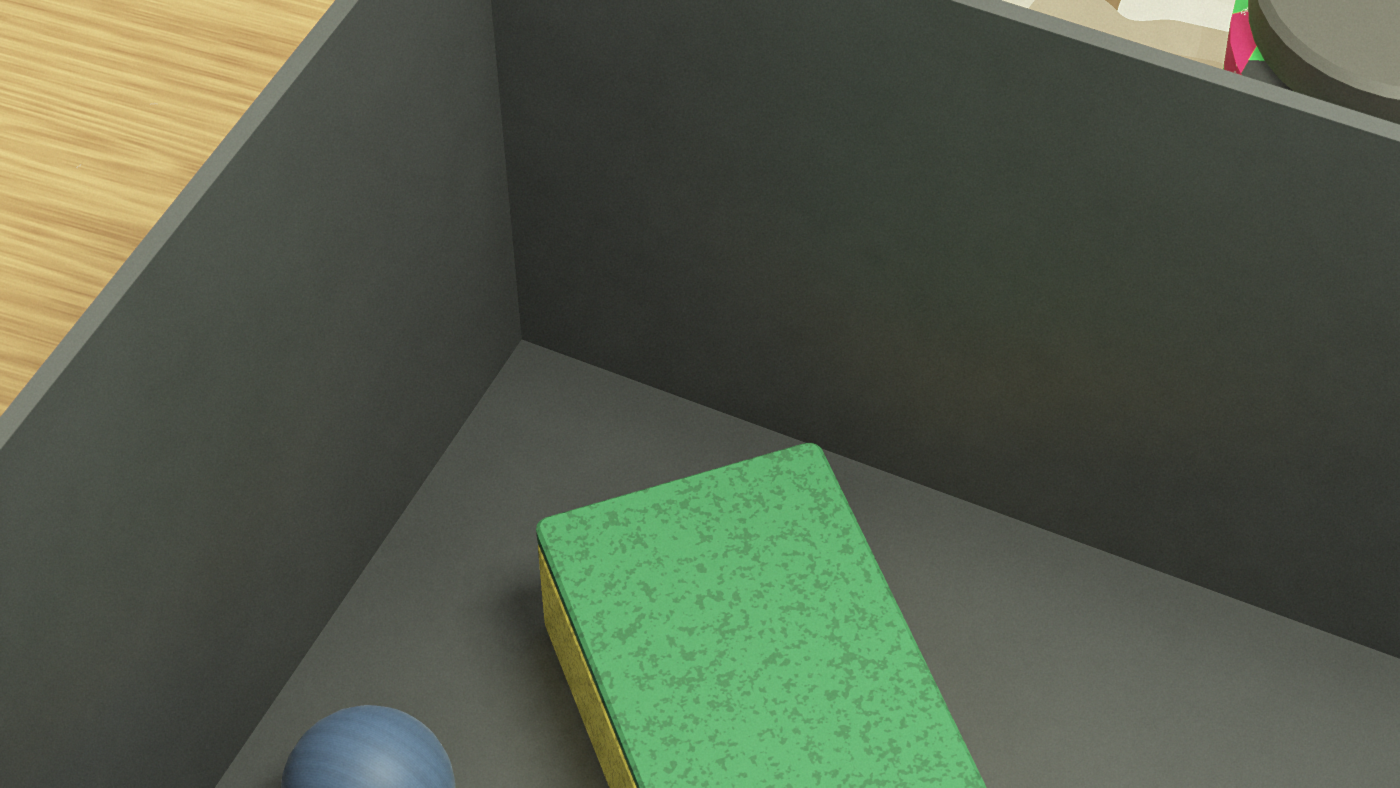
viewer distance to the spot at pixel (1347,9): 730 millimetres
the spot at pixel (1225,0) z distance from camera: 2067 millimetres
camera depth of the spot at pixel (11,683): 646 millimetres
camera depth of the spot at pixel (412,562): 800 millimetres
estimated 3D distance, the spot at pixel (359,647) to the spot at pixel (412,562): 28 millimetres
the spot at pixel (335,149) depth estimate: 703 millimetres
